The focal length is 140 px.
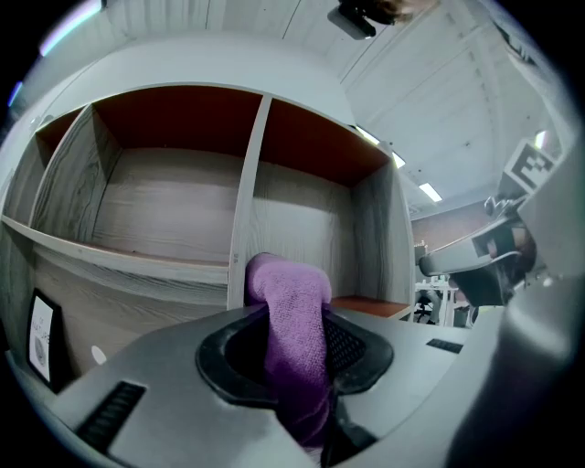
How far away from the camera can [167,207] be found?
0.182 metres

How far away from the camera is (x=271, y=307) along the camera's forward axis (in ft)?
0.287

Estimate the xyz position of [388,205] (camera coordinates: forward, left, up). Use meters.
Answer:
(0.232, -0.185, 0.056)

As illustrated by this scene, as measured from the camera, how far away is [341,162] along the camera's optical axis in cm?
25.2

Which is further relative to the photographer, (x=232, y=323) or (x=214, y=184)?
(x=214, y=184)

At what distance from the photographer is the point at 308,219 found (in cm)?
27.4

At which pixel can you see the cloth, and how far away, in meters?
(288,290), 0.092 meters

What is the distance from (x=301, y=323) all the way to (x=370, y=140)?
0.281m

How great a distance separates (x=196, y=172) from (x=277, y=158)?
0.155 meters

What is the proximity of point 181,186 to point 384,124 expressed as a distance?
2.436 meters

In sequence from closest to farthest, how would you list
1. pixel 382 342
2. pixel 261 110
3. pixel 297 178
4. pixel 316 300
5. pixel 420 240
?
pixel 382 342 → pixel 316 300 → pixel 261 110 → pixel 297 178 → pixel 420 240

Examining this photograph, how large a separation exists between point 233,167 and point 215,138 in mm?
63

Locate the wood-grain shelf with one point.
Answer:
(154, 207)

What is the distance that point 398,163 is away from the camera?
1615 mm

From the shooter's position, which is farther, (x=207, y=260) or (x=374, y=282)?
(x=374, y=282)

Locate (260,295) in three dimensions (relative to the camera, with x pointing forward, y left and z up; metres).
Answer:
(0.098, 0.024, -0.047)

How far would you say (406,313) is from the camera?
0.156 meters

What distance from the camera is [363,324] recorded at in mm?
63

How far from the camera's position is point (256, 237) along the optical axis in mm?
230
